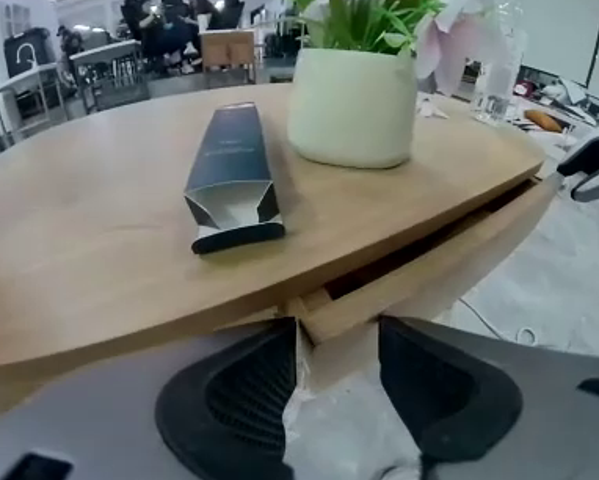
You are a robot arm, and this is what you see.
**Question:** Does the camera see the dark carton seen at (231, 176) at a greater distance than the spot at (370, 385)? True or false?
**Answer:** False.

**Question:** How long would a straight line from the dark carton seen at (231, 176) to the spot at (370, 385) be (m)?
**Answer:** 0.514 m.

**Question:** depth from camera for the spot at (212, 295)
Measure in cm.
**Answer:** 9.4 cm.

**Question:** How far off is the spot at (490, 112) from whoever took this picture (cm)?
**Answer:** 27.3 cm.

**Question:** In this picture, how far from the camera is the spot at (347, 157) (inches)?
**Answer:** 6.2 in.

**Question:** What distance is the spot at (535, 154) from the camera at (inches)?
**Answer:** 7.9 in.

